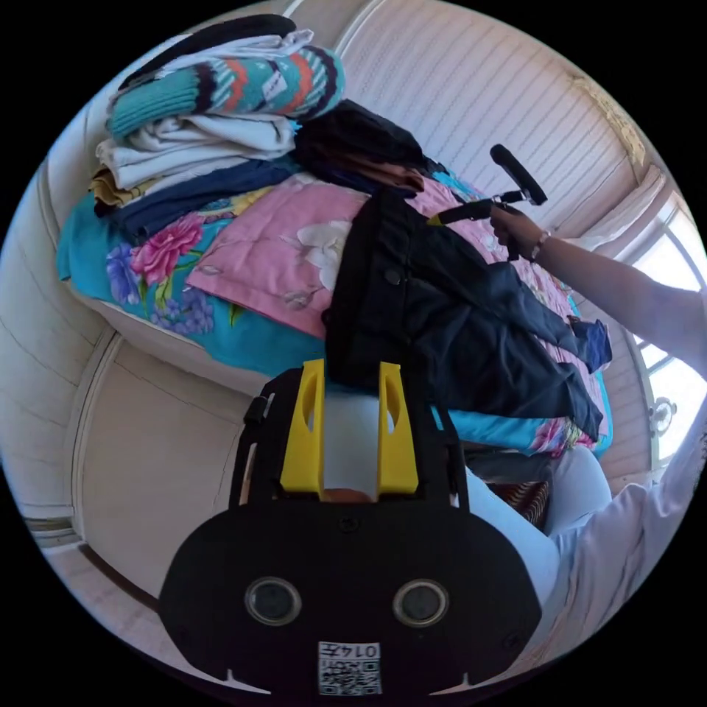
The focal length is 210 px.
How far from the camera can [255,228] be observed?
20.2 cm

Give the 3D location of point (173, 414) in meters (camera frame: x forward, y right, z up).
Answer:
(0.538, -0.635, -0.183)

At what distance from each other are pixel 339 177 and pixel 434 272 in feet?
0.885

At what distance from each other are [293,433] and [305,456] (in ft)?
0.038

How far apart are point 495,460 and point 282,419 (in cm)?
76.0

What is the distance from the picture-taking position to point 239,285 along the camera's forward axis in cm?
18.5

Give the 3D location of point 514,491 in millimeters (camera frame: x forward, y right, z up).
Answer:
(353, 379, -313)

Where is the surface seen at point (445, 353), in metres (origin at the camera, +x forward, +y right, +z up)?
(0.226, 0.101, 0.009)

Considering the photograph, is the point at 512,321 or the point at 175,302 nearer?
the point at 175,302

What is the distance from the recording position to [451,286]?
250mm

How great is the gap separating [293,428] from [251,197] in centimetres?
34.6

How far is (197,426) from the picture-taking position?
0.556 m

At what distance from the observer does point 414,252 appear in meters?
0.254

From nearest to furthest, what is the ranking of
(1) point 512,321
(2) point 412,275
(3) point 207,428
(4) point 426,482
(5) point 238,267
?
(4) point 426,482, (5) point 238,267, (2) point 412,275, (1) point 512,321, (3) point 207,428

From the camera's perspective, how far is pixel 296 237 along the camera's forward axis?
214mm

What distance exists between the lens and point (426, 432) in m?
0.078

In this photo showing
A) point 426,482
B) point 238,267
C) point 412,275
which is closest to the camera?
point 426,482

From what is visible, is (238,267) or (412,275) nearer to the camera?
(238,267)

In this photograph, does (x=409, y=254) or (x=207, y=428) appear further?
(x=207, y=428)

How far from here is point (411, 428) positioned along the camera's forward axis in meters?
0.080

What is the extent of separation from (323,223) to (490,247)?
54.3cm

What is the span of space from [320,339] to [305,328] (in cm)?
2.0

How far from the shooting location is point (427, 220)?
1.044 ft
